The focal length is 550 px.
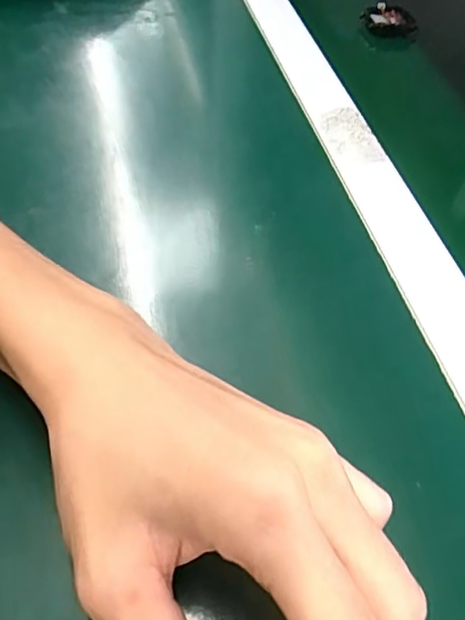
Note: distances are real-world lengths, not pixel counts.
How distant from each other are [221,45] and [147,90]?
0.096m

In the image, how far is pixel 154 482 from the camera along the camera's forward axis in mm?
159

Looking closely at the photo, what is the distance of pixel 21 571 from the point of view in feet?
0.655

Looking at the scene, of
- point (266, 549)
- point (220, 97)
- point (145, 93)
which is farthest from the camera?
point (220, 97)

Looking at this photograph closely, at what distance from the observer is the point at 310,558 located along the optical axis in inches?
5.63

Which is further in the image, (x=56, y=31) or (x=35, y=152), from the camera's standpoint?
(x=56, y=31)

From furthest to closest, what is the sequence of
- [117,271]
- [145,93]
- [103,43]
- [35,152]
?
[145,93] > [103,43] > [35,152] > [117,271]

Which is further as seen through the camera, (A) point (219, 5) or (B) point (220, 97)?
(B) point (220, 97)

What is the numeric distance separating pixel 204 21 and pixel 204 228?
0.407 m

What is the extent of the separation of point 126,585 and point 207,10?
0.533 m

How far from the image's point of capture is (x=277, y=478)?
14.6 cm

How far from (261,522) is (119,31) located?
1.637ft

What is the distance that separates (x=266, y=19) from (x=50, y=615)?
643mm

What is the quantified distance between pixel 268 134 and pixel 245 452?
709mm

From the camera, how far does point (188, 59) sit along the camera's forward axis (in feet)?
1.977

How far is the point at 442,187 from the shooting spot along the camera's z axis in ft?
3.100

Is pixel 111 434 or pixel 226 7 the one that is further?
pixel 226 7

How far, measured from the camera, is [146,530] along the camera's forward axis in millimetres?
161

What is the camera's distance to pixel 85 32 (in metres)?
0.504

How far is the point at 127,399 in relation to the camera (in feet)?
0.600

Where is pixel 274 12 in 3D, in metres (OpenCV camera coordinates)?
(0.048, -0.335, 0.633)

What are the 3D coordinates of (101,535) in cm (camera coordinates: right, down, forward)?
(-3.8, 6.6, 16.2)

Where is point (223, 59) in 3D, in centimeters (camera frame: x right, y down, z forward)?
(-0.9, -28.1, 63.4)
